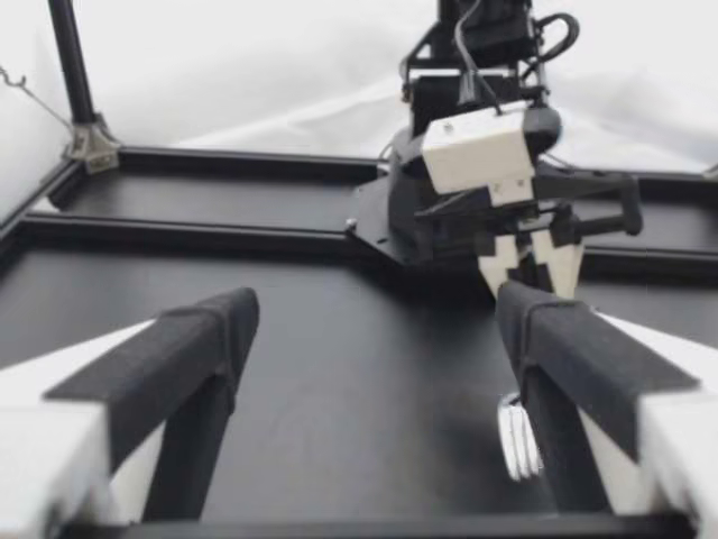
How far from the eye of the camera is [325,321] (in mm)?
588

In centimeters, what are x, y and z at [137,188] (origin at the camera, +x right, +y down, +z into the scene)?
(-27.0, -8.6, 79.2)

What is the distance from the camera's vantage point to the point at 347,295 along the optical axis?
619 mm

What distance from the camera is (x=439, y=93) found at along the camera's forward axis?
1.924ft

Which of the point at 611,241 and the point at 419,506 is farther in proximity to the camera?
the point at 611,241

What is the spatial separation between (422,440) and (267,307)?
0.20 metres

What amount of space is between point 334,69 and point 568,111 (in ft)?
0.99

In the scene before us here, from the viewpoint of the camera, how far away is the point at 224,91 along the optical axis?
902 mm

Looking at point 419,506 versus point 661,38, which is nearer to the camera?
point 419,506

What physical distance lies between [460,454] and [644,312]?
230 mm

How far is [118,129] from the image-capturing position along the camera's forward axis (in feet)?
2.92

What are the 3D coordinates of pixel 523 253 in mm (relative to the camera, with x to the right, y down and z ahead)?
(88, -8, 445)

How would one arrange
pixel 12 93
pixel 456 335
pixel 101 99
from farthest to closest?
pixel 101 99 > pixel 12 93 > pixel 456 335

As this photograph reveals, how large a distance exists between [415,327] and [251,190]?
29.9 centimetres

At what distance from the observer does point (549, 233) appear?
1.424 feet

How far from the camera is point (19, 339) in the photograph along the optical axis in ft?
1.86

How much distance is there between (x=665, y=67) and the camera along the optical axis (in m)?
0.84

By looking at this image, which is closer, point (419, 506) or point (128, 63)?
point (419, 506)

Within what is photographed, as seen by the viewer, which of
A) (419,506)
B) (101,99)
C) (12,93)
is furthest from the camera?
(101,99)

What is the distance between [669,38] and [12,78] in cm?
71.0

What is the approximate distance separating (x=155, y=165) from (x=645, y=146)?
58.9cm

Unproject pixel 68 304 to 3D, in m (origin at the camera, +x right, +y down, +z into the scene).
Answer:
(-0.266, 0.033, 0.609)

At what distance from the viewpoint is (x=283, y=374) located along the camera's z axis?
21.06 inches
